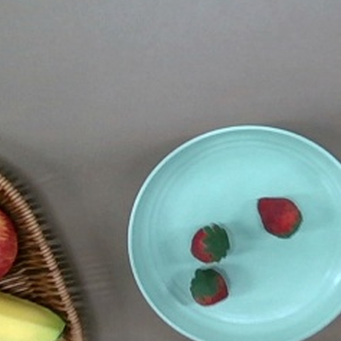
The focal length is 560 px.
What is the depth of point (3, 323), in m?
0.441
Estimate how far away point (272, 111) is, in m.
0.452
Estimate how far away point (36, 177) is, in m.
0.459
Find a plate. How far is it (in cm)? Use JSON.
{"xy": [220, 177], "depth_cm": 46.0}
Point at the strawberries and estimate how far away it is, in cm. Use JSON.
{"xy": [209, 286], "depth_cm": 46.1}
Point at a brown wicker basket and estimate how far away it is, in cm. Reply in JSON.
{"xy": [6, 187], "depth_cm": 42.5}
